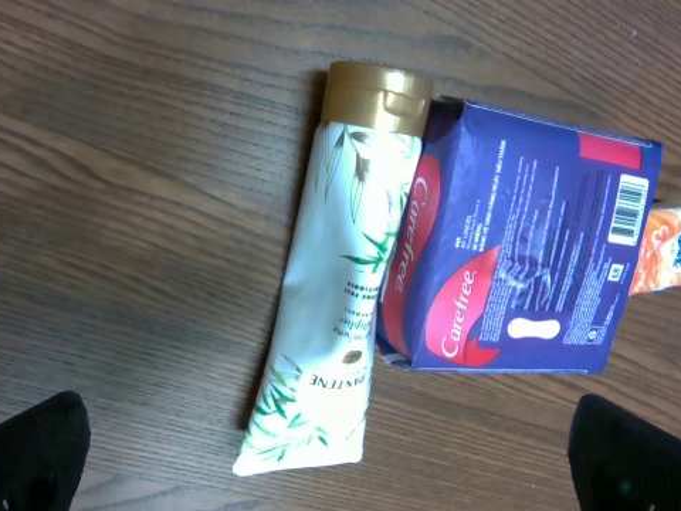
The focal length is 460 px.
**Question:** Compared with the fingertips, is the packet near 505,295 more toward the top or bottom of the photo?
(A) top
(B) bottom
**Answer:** A

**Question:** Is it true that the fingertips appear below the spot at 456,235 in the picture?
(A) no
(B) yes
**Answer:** B

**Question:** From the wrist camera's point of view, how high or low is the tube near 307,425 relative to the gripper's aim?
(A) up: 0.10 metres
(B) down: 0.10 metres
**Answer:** B

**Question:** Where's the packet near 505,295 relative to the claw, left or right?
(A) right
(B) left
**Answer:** A

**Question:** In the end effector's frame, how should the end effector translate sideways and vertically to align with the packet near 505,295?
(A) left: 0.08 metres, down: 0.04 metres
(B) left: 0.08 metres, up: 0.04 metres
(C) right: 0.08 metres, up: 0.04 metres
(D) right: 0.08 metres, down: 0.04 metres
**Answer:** D

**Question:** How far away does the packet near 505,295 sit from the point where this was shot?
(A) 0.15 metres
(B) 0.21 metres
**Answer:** B

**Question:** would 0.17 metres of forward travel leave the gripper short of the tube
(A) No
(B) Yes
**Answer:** A

